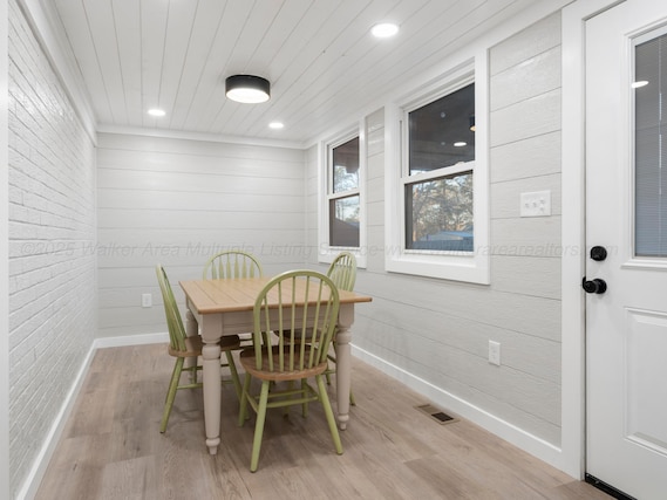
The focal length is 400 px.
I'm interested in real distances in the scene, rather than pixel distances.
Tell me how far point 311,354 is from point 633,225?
4.89 ft

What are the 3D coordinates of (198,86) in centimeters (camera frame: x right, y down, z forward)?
(-100, -121, 291)

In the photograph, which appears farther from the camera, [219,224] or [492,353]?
[219,224]

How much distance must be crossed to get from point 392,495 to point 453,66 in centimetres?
235

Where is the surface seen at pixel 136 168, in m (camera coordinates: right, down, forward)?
(-2.03, -0.84, 4.03)

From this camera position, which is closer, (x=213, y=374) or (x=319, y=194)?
(x=213, y=374)

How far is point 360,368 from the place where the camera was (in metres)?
3.33

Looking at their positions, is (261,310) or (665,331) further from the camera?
(261,310)

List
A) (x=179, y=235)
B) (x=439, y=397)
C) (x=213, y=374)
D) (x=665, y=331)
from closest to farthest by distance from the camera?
(x=665, y=331), (x=213, y=374), (x=439, y=397), (x=179, y=235)

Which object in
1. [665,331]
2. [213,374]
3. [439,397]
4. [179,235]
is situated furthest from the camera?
[179,235]

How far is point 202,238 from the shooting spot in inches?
169

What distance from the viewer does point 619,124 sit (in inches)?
65.3

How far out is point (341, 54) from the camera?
2.46 metres

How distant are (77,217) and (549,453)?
3.29 meters

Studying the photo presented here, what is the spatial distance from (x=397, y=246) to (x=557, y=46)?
5.30ft

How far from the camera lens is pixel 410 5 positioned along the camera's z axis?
195 centimetres

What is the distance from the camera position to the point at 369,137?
3.38m

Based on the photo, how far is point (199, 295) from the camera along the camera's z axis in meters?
2.31

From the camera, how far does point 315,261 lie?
4535 mm

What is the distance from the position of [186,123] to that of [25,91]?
93.2 inches

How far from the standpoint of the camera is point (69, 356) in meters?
2.51

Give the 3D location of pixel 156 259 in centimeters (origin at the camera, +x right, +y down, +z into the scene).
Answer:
(-185, 10, 410)

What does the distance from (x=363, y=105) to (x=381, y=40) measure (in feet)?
3.69
